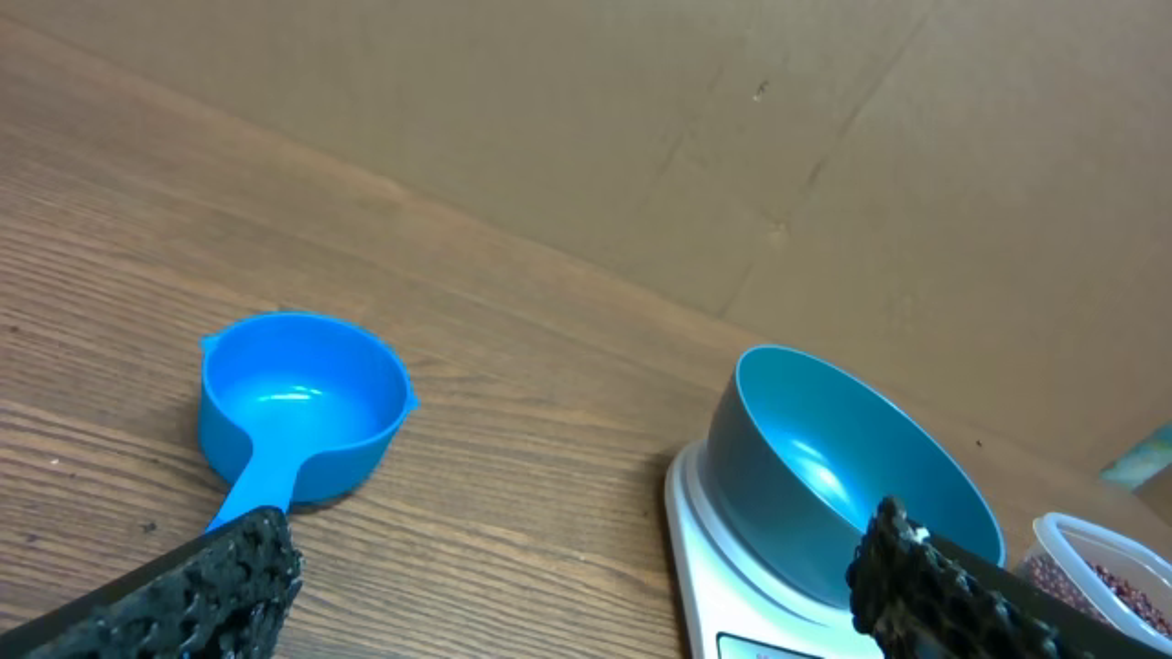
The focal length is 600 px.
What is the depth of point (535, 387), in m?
0.416
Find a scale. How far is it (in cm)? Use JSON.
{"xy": [755, 619], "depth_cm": 30.4}
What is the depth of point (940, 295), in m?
0.701
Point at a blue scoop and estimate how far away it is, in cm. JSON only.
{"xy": [306, 403], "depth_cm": 30.0}
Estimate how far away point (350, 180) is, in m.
0.540
